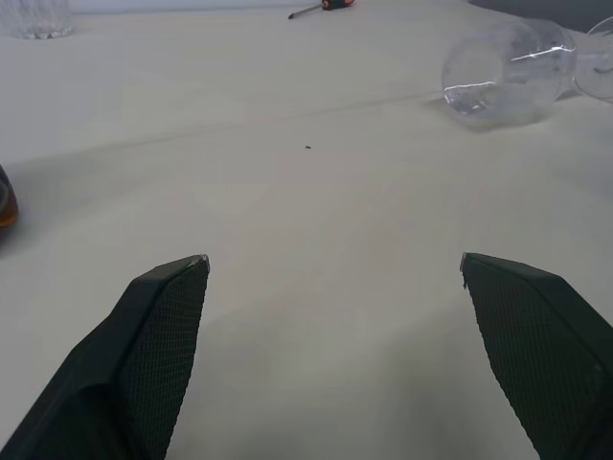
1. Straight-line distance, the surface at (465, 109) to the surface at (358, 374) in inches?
9.9 in
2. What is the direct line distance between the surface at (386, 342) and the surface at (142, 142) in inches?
7.7 in
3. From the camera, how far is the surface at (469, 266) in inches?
3.9 in
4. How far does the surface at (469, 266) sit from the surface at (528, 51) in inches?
9.6 in
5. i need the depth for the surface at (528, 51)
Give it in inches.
10.4 in
